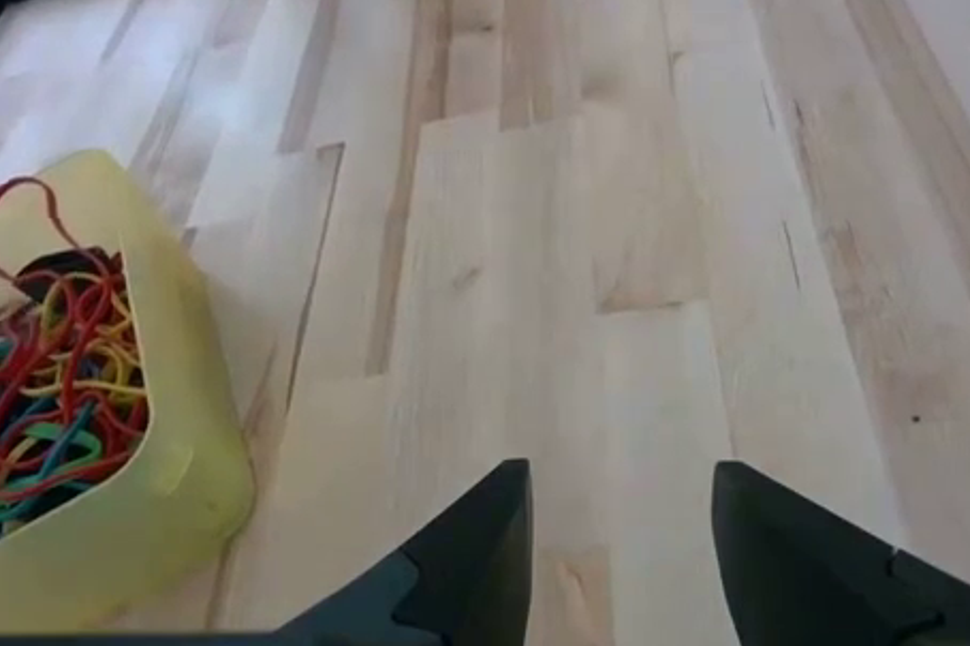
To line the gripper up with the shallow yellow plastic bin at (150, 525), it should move 0.144m to the left and 0.068m down.
